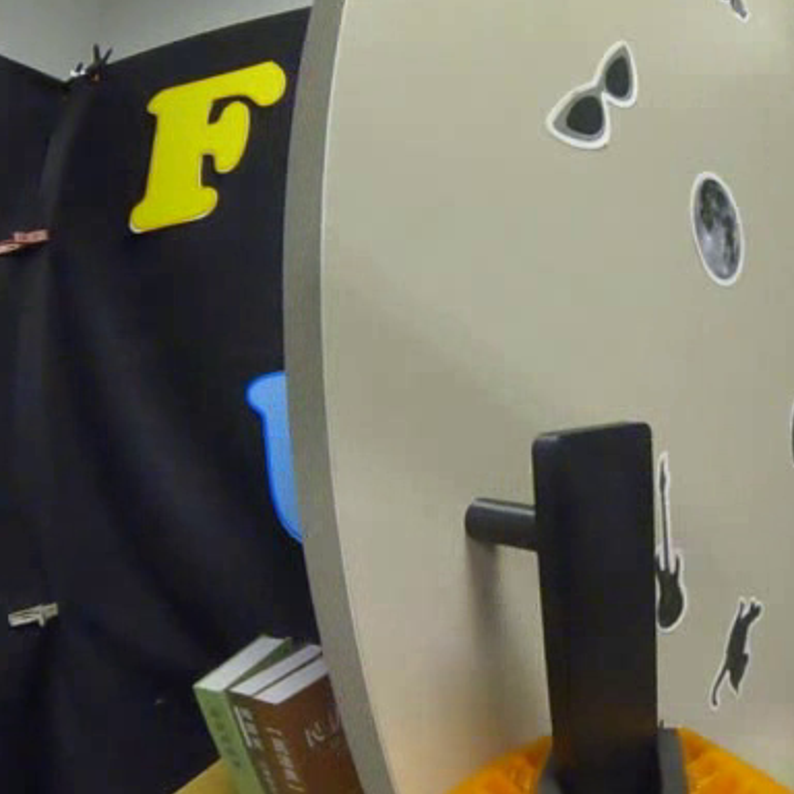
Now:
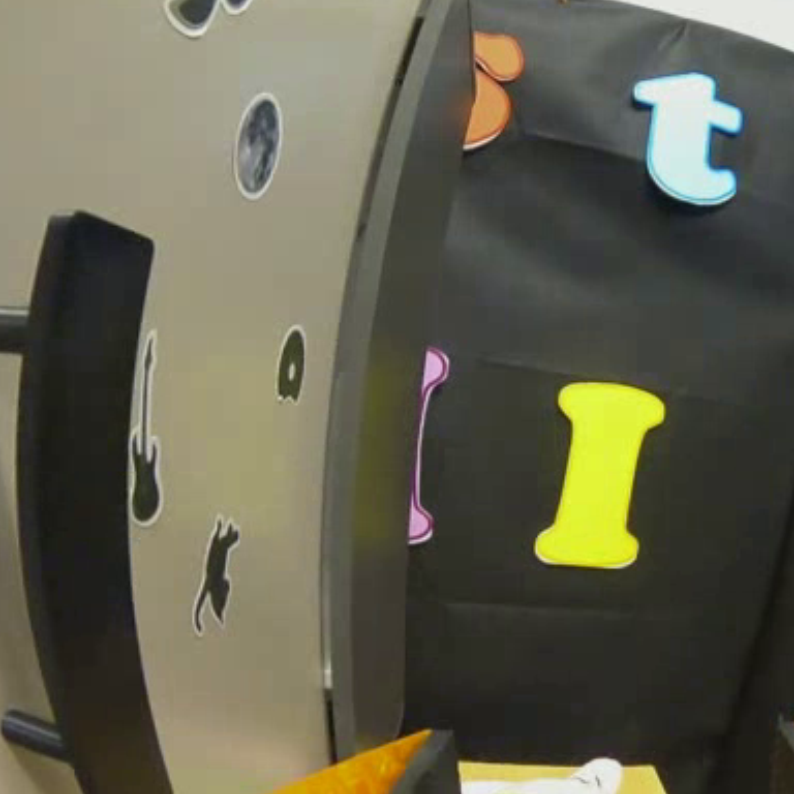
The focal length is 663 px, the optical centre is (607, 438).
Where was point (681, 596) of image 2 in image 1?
out of view
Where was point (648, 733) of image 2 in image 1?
out of view
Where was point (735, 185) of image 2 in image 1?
out of view
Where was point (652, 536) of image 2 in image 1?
out of view
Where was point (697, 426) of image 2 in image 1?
out of view
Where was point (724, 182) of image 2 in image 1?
out of view
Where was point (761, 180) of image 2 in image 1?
out of view
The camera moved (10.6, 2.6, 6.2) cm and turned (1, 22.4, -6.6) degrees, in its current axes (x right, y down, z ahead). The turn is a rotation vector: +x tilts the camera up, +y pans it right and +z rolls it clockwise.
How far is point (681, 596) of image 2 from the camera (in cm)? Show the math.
Match in image 1: out of view, so can't triangulate
Estimated depth: about 105.7 cm
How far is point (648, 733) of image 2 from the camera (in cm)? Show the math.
Match in image 1: out of view, so can't triangulate
Estimated depth: about 106.3 cm
